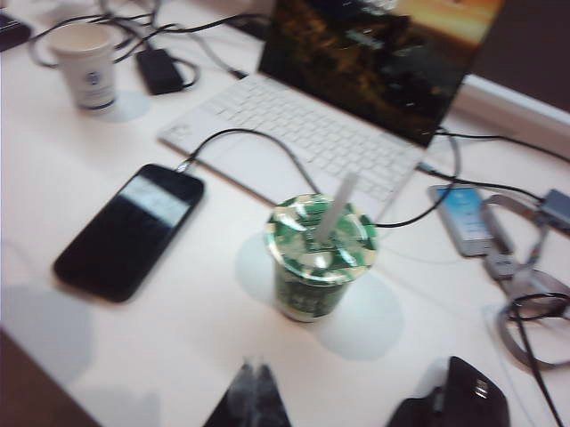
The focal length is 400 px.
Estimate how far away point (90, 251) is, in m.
0.386
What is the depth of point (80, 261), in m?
0.377
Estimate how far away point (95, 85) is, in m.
0.508
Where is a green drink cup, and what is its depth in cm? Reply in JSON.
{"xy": [315, 270], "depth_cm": 29.5}
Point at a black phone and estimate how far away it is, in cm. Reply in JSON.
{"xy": [111, 255], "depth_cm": 38.5}
